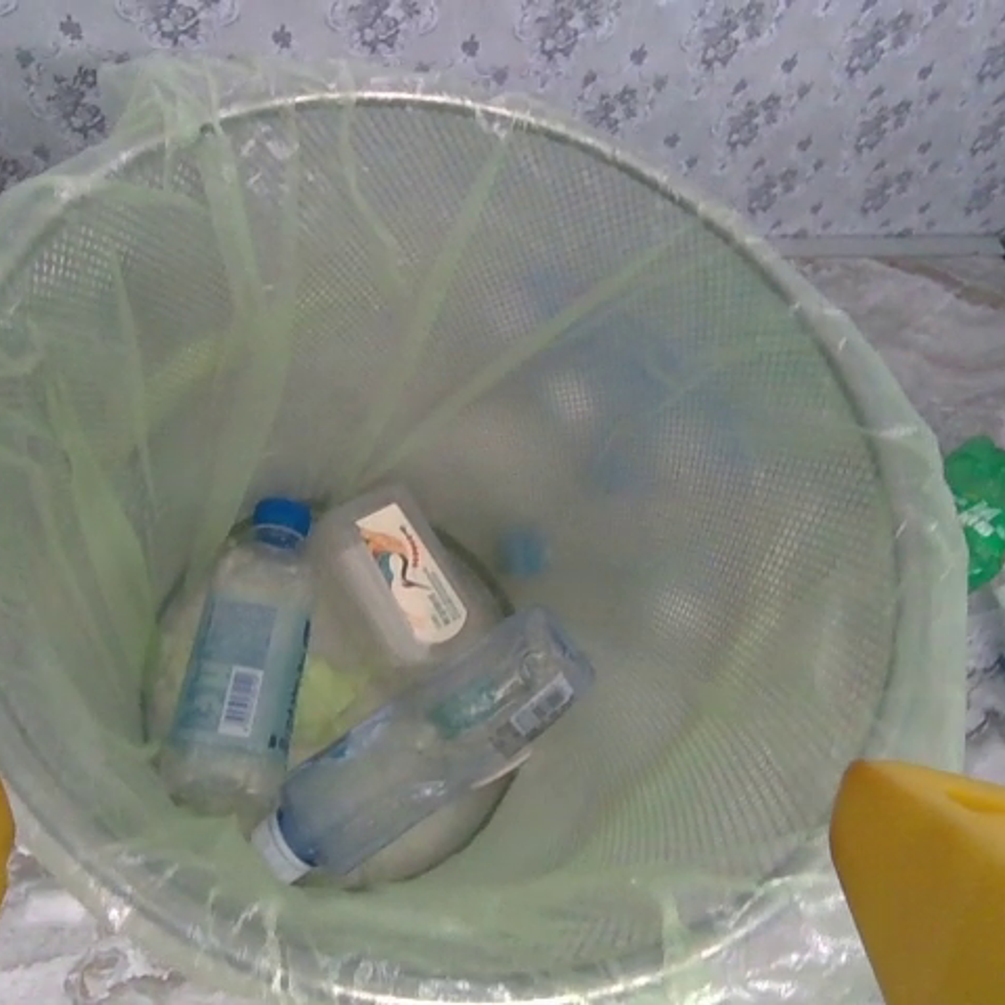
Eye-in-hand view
Tell me whether the white label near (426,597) needs to go down or up in the image to reach the blue-capped bottle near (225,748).

down

Is the white label narrow enough to fit in the gripper, which opens to 13 millimeters? Write 1 for yes and 0 for no.

0

left or right: which way should the blue-capped bottle move to be centred horizontally in the shot?

right

Toward the blue-capped bottle: must the white label shift left or right in the frame?

left

